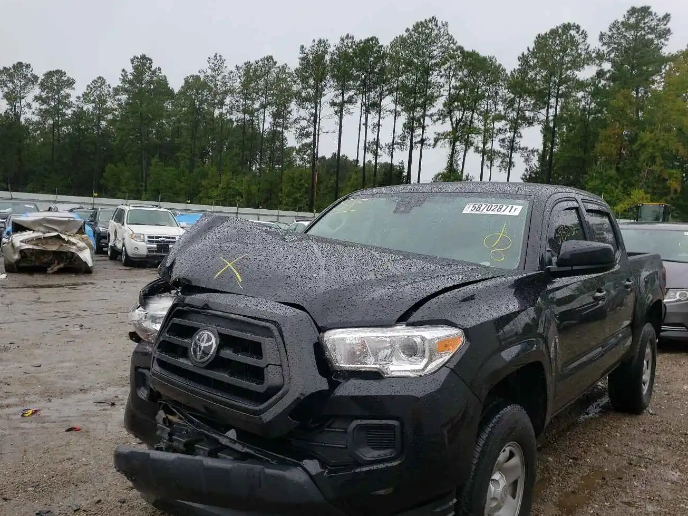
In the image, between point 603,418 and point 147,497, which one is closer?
point 147,497

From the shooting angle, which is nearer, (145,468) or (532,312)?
(145,468)

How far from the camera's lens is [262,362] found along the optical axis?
2.30m

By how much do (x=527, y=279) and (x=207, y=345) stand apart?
167 cm

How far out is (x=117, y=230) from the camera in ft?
63.7

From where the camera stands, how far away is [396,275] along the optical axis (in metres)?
2.76

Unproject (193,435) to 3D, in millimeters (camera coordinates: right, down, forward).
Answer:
(-647, 765, 2572)

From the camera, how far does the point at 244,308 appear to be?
2.46 m

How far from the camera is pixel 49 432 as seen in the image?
14.5 ft

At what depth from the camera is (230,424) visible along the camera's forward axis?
7.76 feet

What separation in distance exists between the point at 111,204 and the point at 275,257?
52505mm

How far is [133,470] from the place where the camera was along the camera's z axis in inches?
98.0

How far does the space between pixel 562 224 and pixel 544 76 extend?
198 feet

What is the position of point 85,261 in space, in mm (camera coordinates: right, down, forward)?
(-6548, 96, 15224)

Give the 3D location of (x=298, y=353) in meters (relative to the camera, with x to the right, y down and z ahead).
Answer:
(-0.17, 0.37, 2.30)

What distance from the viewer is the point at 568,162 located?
67733 millimetres

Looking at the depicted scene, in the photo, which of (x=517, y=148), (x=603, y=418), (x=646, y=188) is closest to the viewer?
(x=603, y=418)

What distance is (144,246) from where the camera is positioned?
58.7 feet

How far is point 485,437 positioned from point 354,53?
59.7 metres

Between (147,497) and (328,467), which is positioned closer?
(328,467)

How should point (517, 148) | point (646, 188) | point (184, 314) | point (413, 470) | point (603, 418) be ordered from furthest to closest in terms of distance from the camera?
point (517, 148), point (646, 188), point (603, 418), point (184, 314), point (413, 470)

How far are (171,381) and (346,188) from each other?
64.7 metres

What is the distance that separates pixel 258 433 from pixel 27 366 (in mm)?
5086
